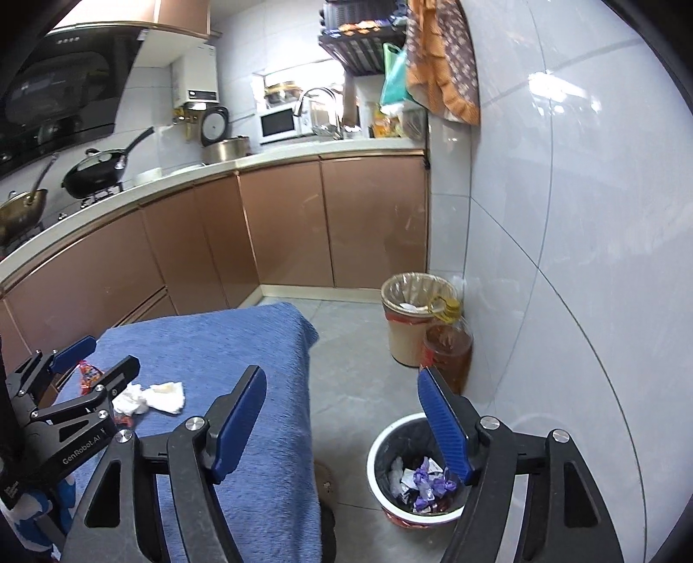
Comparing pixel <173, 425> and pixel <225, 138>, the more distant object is pixel <225, 138>.
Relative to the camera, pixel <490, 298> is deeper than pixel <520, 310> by 7.8 in.
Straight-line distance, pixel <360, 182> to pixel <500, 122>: 28.3 in.
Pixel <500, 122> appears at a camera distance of 15.7 in.
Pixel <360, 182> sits 41.6 in from the camera.
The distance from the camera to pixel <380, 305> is 53.8 in.
